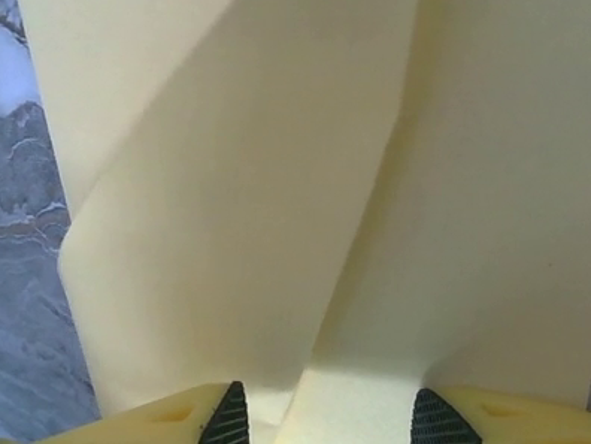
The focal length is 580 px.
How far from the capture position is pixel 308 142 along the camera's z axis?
0.082 meters

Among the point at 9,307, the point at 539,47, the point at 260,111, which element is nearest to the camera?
the point at 539,47

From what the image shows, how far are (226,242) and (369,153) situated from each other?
0.105 feet

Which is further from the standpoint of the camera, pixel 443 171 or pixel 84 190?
pixel 84 190

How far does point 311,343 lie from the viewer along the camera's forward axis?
9.9 cm

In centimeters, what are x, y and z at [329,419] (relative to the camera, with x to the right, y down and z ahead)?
(0.6, 3.5, 10.5)

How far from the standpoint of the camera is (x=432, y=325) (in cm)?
8.5

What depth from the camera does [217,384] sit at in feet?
0.295

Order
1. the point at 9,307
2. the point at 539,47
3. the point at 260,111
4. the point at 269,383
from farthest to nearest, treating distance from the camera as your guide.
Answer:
the point at 9,307, the point at 269,383, the point at 260,111, the point at 539,47

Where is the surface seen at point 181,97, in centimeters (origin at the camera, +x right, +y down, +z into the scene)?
(-1.8, -1.9, 9.2)

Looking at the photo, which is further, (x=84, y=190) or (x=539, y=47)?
(x=84, y=190)

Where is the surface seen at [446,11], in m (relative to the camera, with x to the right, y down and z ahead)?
(0.018, -0.025, 0.066)

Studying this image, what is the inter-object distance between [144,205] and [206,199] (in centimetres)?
1.5

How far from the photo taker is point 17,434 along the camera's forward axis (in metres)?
0.180

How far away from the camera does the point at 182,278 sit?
0.107 meters

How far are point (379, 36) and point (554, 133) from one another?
0.024 metres

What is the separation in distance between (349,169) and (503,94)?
2.3 centimetres

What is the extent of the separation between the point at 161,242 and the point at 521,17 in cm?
7.1

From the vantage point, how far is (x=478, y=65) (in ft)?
0.218

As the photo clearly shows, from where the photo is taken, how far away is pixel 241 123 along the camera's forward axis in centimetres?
8.6

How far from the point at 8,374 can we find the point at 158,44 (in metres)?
0.118

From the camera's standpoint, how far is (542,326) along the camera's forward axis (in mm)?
76

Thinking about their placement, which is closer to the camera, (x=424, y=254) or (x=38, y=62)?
(x=424, y=254)
